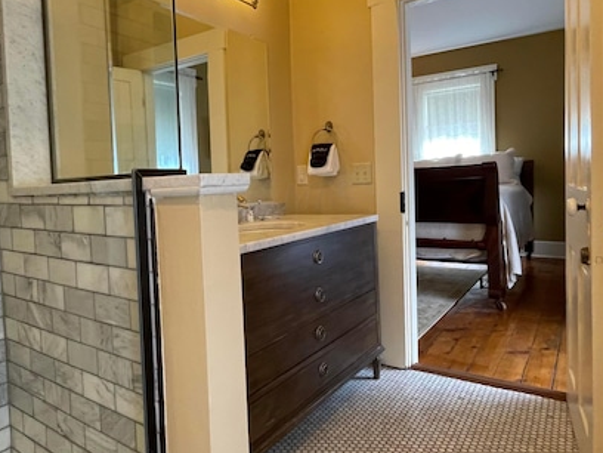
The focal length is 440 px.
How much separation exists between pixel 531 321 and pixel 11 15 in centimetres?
335

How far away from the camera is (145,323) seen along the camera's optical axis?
102cm

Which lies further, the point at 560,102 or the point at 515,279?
the point at 560,102

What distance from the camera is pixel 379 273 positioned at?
2.38 metres

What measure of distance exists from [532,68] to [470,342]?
12.8 ft

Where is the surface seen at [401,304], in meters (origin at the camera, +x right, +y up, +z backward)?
(0.51, -0.40, -2.39)

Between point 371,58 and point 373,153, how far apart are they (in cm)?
50

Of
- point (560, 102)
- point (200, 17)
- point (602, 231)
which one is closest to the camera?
point (602, 231)

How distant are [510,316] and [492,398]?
1.29m

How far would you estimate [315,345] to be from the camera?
1.76 meters

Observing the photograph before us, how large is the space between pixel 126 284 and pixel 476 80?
5.51 metres

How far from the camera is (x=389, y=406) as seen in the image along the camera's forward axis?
2103mm

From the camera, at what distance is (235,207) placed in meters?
1.02

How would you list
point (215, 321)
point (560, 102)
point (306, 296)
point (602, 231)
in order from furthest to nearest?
point (560, 102), point (306, 296), point (602, 231), point (215, 321)

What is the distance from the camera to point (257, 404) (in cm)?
147

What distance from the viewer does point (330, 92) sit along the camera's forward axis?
250 centimetres

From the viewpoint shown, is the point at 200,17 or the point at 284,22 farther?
the point at 284,22

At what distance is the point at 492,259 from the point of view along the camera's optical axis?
3459mm

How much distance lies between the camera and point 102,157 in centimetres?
146

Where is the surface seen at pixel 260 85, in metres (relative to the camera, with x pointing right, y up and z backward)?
(-0.23, 0.79, -2.38)

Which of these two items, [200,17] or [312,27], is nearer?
[200,17]

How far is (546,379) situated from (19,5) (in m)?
2.74

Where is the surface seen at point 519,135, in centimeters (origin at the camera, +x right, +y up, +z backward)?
(256, 110, -543)
